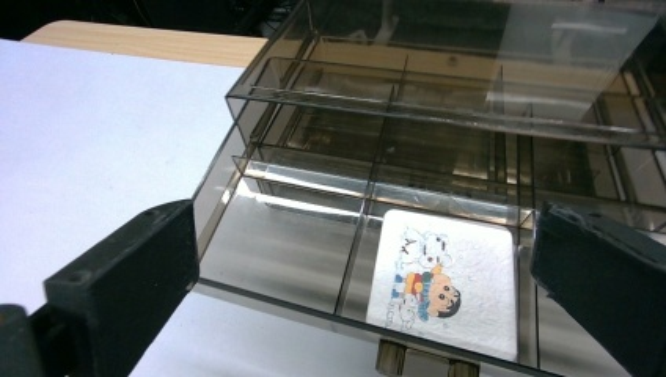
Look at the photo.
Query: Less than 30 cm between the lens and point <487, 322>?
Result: yes
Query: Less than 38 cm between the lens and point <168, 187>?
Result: yes
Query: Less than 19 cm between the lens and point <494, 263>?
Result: yes
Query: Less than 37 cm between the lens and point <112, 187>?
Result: yes
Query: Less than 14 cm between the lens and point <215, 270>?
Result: no
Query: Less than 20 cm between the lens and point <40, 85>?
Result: no
